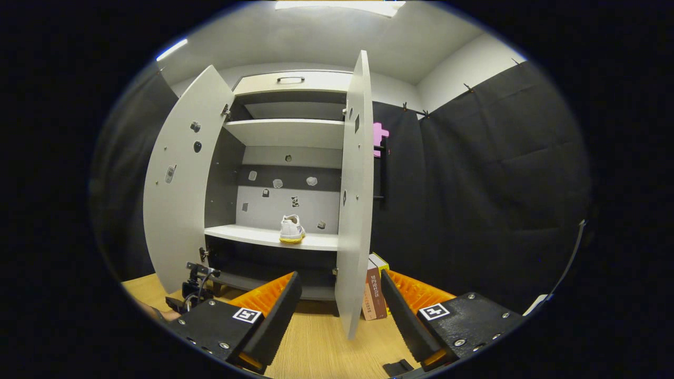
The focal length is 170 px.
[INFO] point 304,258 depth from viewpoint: 28.2 inches
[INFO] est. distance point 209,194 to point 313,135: 19.6 inches
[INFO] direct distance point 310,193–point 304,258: 13.5 inches
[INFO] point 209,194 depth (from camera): 19.1 inches
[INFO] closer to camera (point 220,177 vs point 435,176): point 220,177
